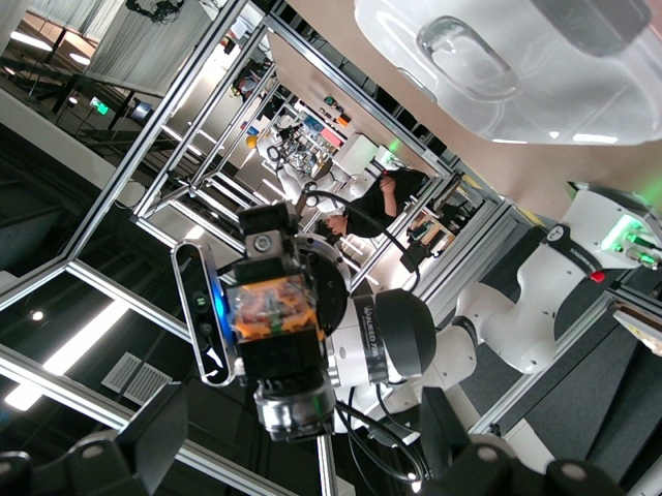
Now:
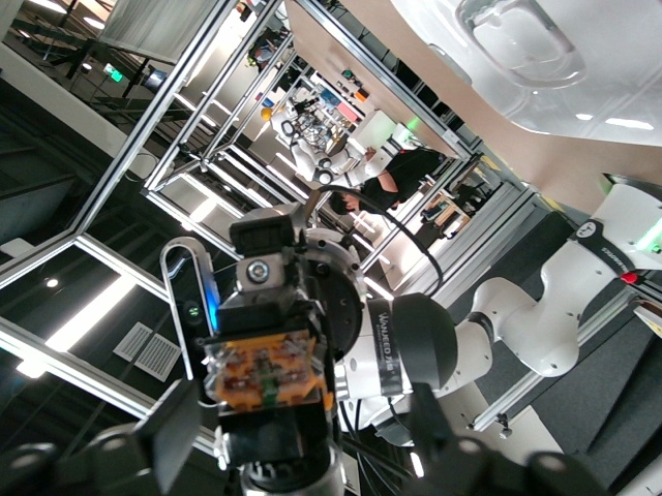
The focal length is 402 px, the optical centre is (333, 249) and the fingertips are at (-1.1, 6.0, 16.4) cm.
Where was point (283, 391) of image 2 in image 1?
[287, 321]
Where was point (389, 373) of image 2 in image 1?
[375, 359]
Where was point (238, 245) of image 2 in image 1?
[244, 228]
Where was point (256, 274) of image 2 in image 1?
[260, 245]
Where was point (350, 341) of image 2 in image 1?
[337, 319]
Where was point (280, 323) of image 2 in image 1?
[283, 272]
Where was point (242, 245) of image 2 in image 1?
[247, 227]
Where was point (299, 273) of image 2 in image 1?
[294, 247]
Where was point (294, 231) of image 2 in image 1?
[288, 216]
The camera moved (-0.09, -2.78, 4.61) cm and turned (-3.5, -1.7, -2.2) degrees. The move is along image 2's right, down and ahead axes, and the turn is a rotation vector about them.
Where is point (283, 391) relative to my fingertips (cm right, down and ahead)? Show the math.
In image 1: (287, 321)
Lens distortion: small
Corrected for the turn = (287, 321) rotated by (3.5, 1.7, 2.2) degrees = (297, 294)
Parallax in y = 294 - 391 = -97 px
Pixels from centre = 294 - 249 = 45 px
Depth = (focal length × move down - pixels from centre × move ahead) / parallax = (402 × (-2.78) - 45 × 4.61) / (-97) = (-1117.56 - 207.45) / (-97) = -1325.01 / (-97) = 13.7 cm
Right of the camera = (x - centre x) × depth / focal length = (283 - 333) × 13.7 / 402 = -1.7 cm
Down from the camera = (y - centre y) × depth / focal length = (391 - 249) × 13.7 / 402 = 4.8 cm
From the fingertips = (right, down, depth) - fingertips = (-1.7, 4.8, 13.7) - (-1.1, 6.0, 16.4) = (-0.6, -1.2, -2.7) cm
Between the fingers? maybe
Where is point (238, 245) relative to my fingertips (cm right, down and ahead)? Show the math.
In image 1: (244, 228)
Lens distortion: small
Corrected for the turn = (244, 228) rotated by (3.5, 1.7, 2.2) degrees = (257, 200)
Parallax in y = 200 - 245 = -45 px
Pixels from centre = 200 - 249 = -49 px
Depth = (focal length × move down - pixels from centre × move ahead) / parallax = (402 × (-2.78) - (-49) × 4.61) / (-45) = (-1117.56 - (-225.89)) / (-45) = -891.67 / (-45) = 19.8 cm
Right of the camera = (x - centre x) × depth / focal length = (238 - 333) × 19.8 / 402 = -4.7 cm
Down from the camera = (y - centre y) × depth / focal length = (245 - 249) × 19.8 / 402 = -0.2 cm
From the fingertips = (right, down, depth) - fingertips = (-4.7, -0.2, 19.8) - (-1.1, 6.0, 16.4) = (-3.6, -6.2, 3.4) cm
Between the fingers? no
